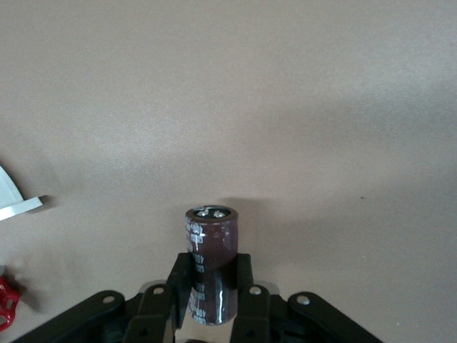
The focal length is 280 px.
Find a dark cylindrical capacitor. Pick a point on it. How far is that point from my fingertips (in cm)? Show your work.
Where the fingertips would meet: at (213, 279), depth: about 16.4 cm
Dark cylindrical capacitor: at (211, 224), depth: about 14.3 cm
Forward = object depth - fingertip depth = 14.3 - 16.4 = -2.1 cm
Right of the fingertips: about 0.1 cm
Down from the fingertips: about -3.6 cm
Total distance = sqrt(forward^2 + right^2 + down^2) = sqrt((-2.1)^2 + 0.1^2 + (-3.6)^2) = 4.2 cm
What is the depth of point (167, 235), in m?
0.199
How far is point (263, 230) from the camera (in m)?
0.188
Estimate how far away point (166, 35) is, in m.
0.177
